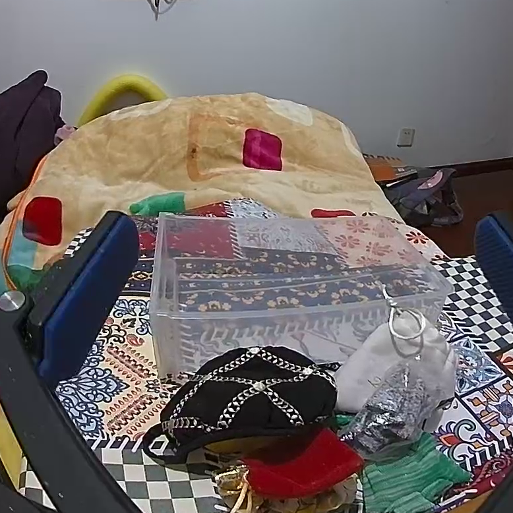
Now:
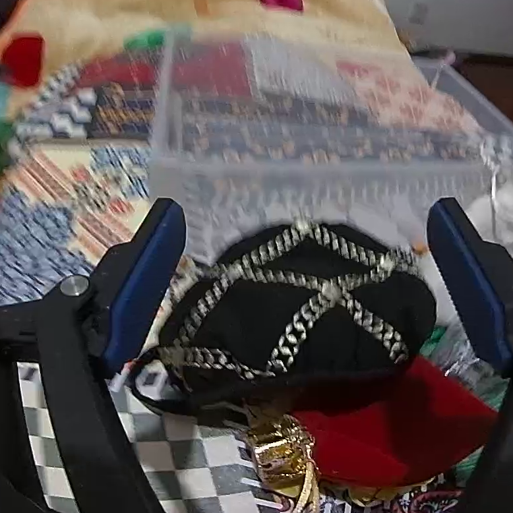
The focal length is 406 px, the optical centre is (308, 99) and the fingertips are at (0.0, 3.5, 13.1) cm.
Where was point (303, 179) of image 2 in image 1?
[268, 319]
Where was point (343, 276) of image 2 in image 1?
[270, 379]
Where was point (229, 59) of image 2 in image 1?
[215, 225]
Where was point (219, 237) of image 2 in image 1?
[204, 359]
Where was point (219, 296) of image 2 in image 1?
[196, 390]
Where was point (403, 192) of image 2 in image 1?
[348, 321]
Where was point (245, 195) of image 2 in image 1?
[224, 332]
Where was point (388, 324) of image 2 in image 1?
[290, 404]
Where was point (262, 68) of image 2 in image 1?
[243, 230]
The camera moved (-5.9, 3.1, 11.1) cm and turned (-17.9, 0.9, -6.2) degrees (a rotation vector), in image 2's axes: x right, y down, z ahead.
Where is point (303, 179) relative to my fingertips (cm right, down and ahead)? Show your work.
In image 1: (268, 319)
Lens distortion: too large to triangulate
Depth by eye ≈ 19.0 cm
Right of the camera = (x − centre x) × depth ÷ focal length = (303 − 308) × 19.0 ÷ 406 = -0.2 cm
Down from the camera = (y − centre y) × depth ÷ focal length = (179 − 99) × 19.0 ÷ 406 = 3.7 cm
Offset = (right, down, depth) − fingertips = (-0.2, 3.7, 19.0) − (0.0, 3.5, 13.1) = (-0.2, 0.2, 5.9) cm
Between the fingers? no
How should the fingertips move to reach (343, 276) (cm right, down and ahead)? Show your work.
In image 1: (270, 379)
Lens distortion: too large to triangulate
Depth by eye ≈ 15.9 cm
Right of the camera ≈ 1.5 cm
Down from the camera ≈ 7.5 cm
Offset = (right, down, depth) − fingertips = (1.5, 7.5, 15.9) − (0.0, 3.5, 13.1) = (1.5, 4.0, 2.8) cm
Between the fingers? no
